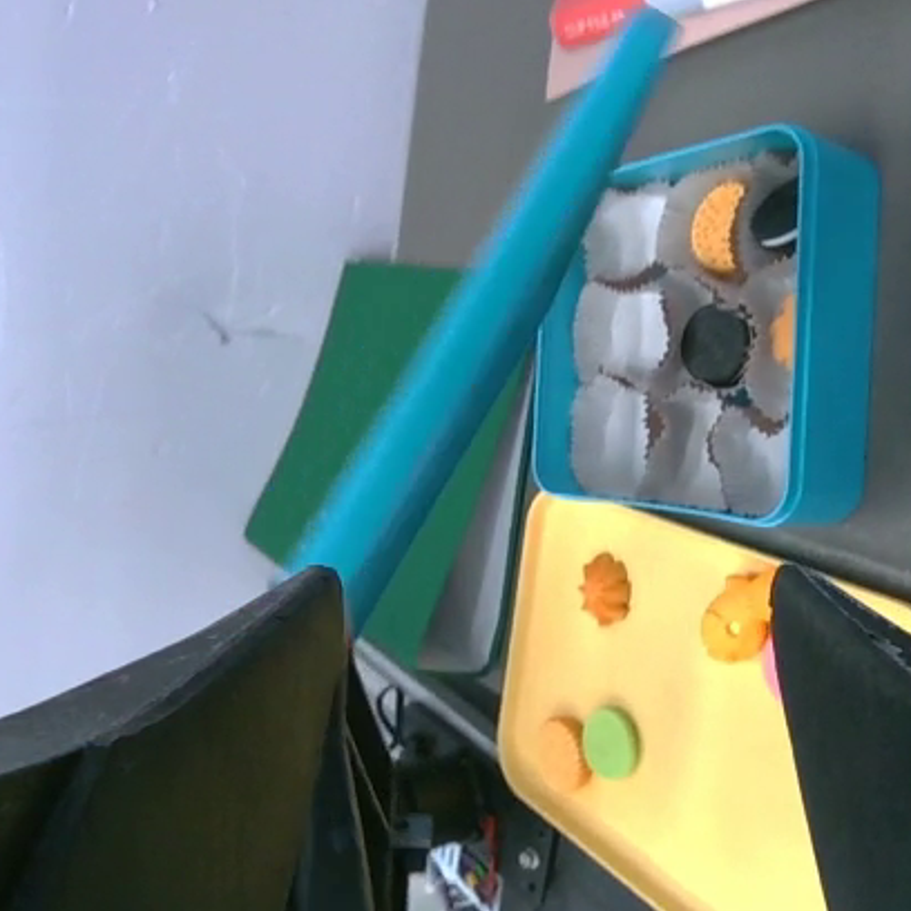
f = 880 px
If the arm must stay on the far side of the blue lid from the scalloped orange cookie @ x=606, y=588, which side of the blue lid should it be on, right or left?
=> Left
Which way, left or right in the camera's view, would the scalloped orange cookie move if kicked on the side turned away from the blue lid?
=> Left
